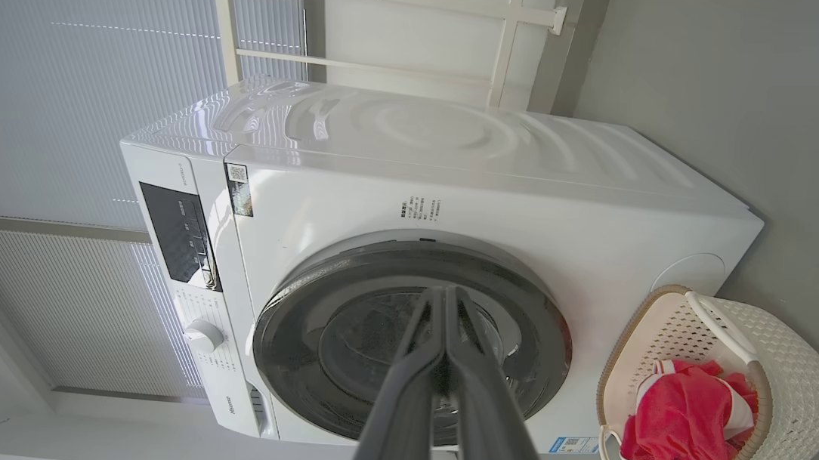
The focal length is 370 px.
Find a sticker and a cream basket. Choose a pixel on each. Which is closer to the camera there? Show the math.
Sticker: pixel (418, 208), depth ≈ 46.6 cm
Cream basket: pixel (690, 327), depth ≈ 54.4 cm
Comparison: 46.6 < 54.4
Closer: sticker
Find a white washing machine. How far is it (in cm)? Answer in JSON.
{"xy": [334, 197], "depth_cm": 45.8}
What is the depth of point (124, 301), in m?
1.839
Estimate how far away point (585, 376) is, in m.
0.640
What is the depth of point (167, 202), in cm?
46.6
